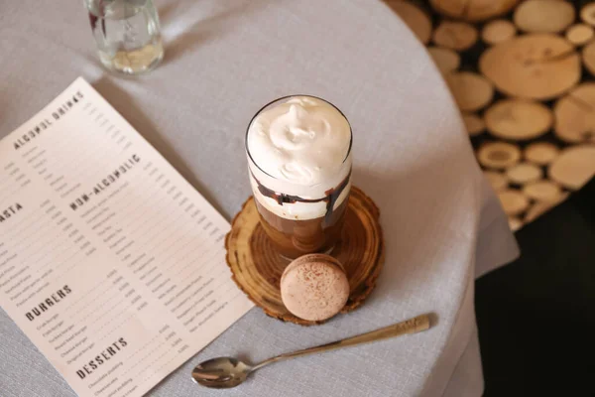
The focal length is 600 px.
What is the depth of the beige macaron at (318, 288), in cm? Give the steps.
Opposite edges: (279, 288), (349, 288)
Real size across the line of sight ≈ 6.6 cm
Size in pixels = 349 - 279 = 70 px
Depth = focal length × real size / size in pixels = 600 × 6.6 / 70 = 56.6 cm
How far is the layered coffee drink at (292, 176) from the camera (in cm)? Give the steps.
Opposite edges: (296, 95), (296, 257)
Real size across the line of sight ≈ 13.4 cm
Size in pixels = 257 - 95 = 162 px
Depth = focal length × real size / size in pixels = 600 × 13.4 / 162 = 49.6 cm
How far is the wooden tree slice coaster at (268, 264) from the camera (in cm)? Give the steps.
Opposite edges: (225, 255), (384, 255)
Real size across the line of sight ≈ 16.7 cm
Size in pixels = 384 - 225 = 159 px
Depth = focal length × real size / size in pixels = 600 × 16.7 / 159 = 63.0 cm
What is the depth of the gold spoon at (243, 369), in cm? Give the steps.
Opposite edges: (192, 378), (427, 329)
Real size across the line of sight ≈ 23.3 cm
Size in pixels = √((427 - 192)² + (378 - 329)²) = 240 px
Depth = focal length × real size / size in pixels = 600 × 23.3 / 240 = 58.2 cm
